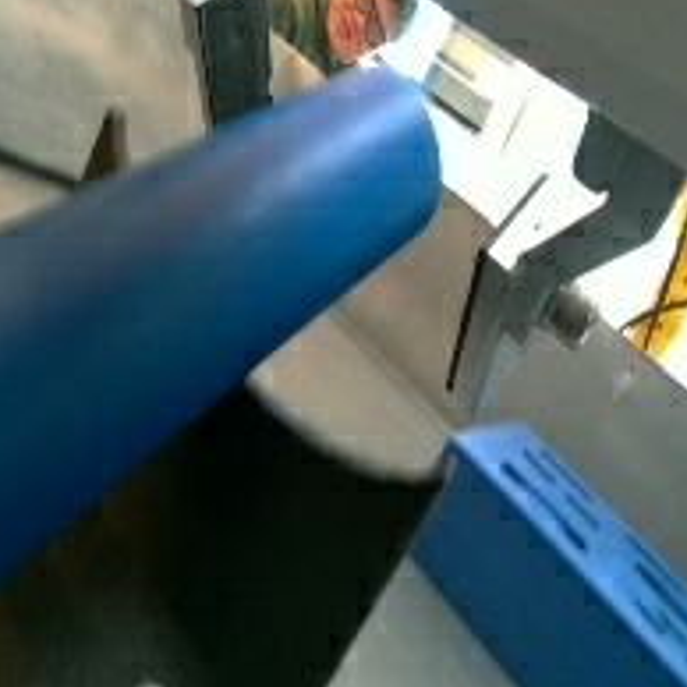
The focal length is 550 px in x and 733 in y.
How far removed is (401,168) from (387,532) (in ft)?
0.213

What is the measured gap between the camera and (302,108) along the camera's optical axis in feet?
0.452

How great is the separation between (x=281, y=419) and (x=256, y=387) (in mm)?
10

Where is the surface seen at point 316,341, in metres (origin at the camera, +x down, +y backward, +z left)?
(-0.001, -0.447, 0.022)

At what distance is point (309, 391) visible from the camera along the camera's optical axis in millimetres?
355

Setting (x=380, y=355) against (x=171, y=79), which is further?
(x=380, y=355)

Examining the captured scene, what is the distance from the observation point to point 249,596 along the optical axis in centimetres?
12.9

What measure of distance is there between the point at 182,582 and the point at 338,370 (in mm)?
300

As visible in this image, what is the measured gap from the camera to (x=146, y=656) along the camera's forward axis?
0.125m

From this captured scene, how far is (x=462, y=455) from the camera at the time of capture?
0.269 metres

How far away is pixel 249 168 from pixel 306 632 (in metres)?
0.078

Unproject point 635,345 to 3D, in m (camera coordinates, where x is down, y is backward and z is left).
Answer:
(0.001, -0.503, -0.261)

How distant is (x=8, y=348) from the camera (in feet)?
0.263

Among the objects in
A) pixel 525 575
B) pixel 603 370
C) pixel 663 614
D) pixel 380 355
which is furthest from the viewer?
pixel 380 355

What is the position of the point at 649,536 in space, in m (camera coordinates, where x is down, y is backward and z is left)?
(0.122, -0.473, -0.258)

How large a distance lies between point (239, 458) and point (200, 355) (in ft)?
0.117

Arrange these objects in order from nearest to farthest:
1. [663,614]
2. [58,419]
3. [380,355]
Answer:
[58,419]
[663,614]
[380,355]

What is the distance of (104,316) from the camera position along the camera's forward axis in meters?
0.089

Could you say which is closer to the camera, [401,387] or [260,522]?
[260,522]

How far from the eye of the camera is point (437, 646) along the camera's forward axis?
0.233 meters

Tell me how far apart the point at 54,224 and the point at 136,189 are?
16 mm

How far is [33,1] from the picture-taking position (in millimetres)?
316

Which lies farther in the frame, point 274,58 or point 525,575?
point 274,58
